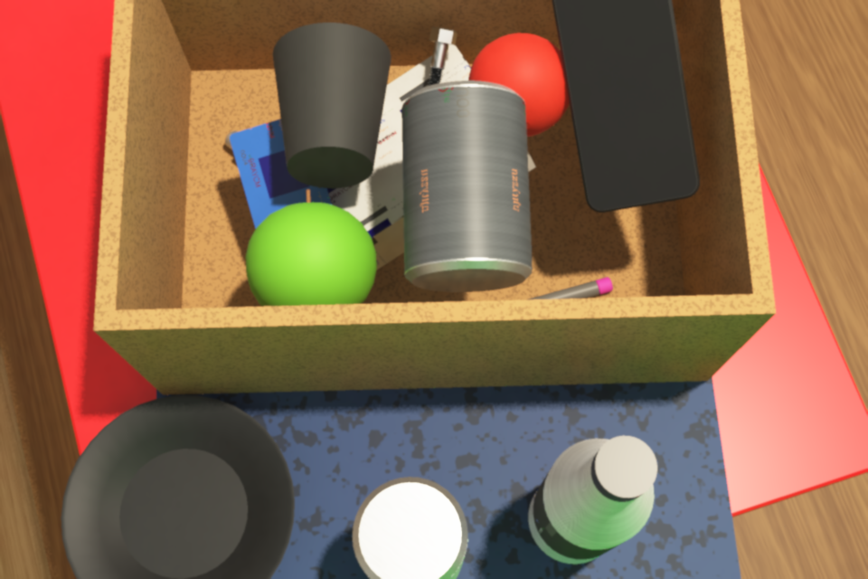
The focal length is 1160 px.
What's the distance to the can located at (466, 187) from the camera position, in centimeters? Return JSON. -> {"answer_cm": 64.6}
How long is the can located at (466, 187) in reality, in centimeters? Return JSON. -> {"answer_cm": 12.3}
What's the minimum gripper opening that fits around the can located at (466, 187), in centimeters? Return JSON. -> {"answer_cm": 7.2}
Which is nearer to us in this shot, the bottle located at (593, 498) or the bolt? Return JSON. -> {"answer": "bottle"}
